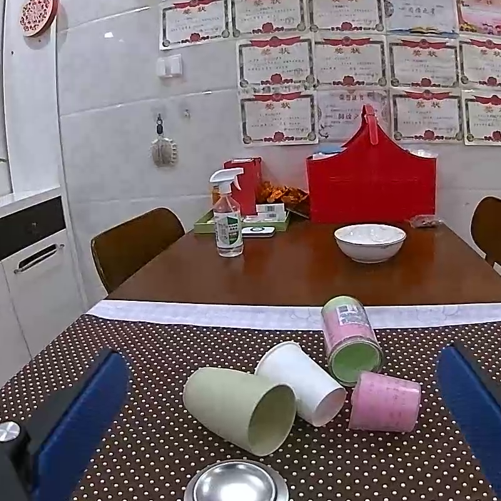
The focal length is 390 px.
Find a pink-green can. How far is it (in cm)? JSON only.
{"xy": [351, 341], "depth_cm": 44.5}
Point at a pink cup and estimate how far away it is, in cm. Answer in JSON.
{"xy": [386, 403], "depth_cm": 35.5}
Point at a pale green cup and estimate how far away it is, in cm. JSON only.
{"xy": [247, 408], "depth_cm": 33.3}
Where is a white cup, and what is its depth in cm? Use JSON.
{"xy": [285, 363], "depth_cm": 41.4}
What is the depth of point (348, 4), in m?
1.207
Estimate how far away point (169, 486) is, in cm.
31.3
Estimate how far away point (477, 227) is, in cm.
118.0
